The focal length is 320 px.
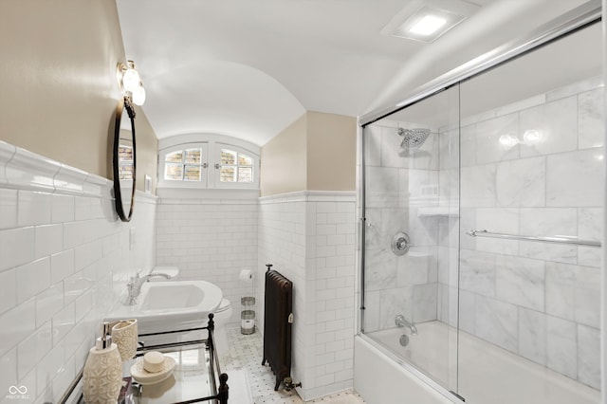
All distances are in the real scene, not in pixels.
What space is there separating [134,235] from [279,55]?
152 cm

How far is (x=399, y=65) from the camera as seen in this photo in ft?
7.23

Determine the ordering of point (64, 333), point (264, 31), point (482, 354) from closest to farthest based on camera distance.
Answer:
point (64, 333), point (264, 31), point (482, 354)

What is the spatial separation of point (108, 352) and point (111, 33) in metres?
1.35

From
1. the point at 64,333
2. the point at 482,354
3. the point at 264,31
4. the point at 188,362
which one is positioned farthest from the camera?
the point at 482,354

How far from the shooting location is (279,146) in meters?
3.14

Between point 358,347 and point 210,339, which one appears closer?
point 210,339

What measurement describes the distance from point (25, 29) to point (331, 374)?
258 centimetres

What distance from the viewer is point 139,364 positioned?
1148 mm

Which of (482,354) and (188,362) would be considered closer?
(188,362)

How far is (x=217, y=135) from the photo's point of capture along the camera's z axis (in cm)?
382

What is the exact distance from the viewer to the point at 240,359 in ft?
9.76

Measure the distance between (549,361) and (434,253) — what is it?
0.94 meters

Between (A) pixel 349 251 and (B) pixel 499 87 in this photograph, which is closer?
(B) pixel 499 87

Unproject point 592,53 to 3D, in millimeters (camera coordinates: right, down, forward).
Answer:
(1364, -701, 1495)

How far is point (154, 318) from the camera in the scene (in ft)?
5.04

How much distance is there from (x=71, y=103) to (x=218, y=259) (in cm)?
298

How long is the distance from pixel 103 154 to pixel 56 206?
1.90 feet

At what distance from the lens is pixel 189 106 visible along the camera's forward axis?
285cm

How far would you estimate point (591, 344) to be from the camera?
1.85 metres

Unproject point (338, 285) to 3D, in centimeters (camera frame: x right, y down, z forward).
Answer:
(27, 66, 250)

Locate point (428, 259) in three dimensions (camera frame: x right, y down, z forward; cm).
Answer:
(98, 45, 248)

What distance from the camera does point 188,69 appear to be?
2170 mm
